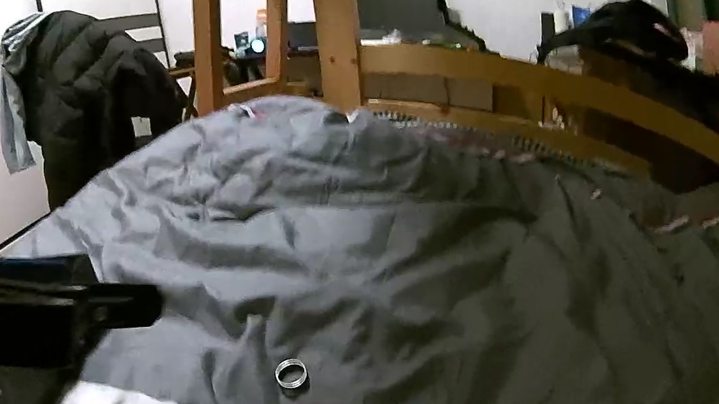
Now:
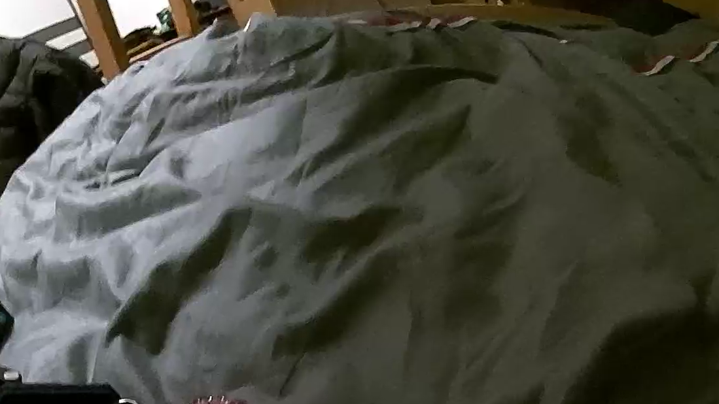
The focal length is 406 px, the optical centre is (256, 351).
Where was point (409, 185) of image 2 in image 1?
[456, 305]
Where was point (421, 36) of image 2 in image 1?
[487, 166]
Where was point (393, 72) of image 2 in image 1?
[462, 206]
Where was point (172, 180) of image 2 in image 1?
[287, 249]
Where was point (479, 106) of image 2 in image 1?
[516, 253]
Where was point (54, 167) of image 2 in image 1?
[150, 180]
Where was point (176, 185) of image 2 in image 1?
[291, 254]
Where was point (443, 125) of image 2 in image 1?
[488, 262]
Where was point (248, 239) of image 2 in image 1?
[353, 320]
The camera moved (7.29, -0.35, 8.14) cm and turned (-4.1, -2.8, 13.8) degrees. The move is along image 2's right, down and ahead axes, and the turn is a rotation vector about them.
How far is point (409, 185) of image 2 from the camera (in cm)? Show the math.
Same point in image 1: (456, 305)
Lens distortion: too large to triangulate
Depth ≈ 19.5 cm
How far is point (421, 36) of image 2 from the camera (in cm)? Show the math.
Same point in image 1: (487, 166)
Lens distortion: too large to triangulate
Depth ≈ 29.8 cm
